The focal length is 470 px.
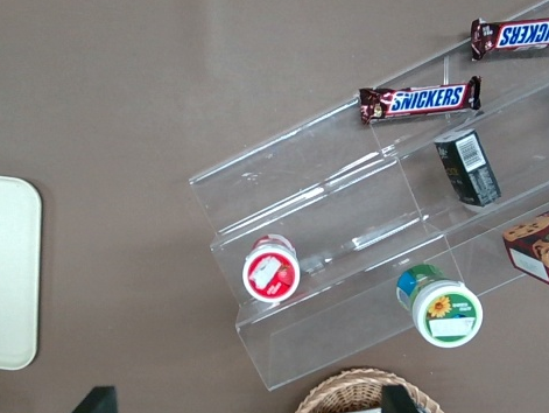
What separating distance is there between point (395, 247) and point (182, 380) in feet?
1.068

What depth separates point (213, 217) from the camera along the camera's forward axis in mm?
571

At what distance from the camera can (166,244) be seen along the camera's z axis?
1.904 ft

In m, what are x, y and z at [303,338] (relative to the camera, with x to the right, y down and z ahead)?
(0.034, 0.154, 0.528)

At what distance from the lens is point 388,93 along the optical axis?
50.3 cm

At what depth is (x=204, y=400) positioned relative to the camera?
1.977 ft

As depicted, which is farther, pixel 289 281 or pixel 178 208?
pixel 178 208

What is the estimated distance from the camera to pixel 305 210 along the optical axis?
565 mm

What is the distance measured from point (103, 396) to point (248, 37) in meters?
0.486

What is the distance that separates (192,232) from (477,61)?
39.0 cm

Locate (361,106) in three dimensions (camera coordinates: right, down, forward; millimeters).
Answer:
(97, -110, 518)

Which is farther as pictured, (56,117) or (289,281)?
(56,117)

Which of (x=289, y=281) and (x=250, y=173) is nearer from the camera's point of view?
(x=289, y=281)

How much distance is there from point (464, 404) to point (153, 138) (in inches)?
20.56

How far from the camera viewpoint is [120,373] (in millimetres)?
606

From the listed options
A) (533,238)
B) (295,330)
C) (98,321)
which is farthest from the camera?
(98,321)

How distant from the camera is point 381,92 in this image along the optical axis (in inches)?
19.91

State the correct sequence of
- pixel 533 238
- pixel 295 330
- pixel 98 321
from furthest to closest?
1. pixel 98 321
2. pixel 295 330
3. pixel 533 238

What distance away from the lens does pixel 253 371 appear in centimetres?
59.6

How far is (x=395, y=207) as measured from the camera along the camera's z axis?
56.5 centimetres

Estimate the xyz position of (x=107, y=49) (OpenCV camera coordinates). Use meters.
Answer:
(-0.193, -0.181, 0.554)

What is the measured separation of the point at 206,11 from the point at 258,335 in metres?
0.384

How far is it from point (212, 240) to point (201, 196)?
56mm
